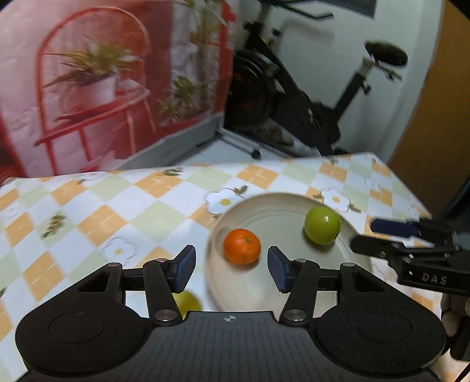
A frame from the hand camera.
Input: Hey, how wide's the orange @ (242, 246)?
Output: I'd put it at 1.6 inches.
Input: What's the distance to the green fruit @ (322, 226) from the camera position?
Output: It's roughly 9.6 inches from the lens.
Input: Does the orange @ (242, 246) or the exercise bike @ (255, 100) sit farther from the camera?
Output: The exercise bike, I'd say.
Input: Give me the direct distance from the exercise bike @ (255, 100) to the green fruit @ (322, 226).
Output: 42.6 inches or so.
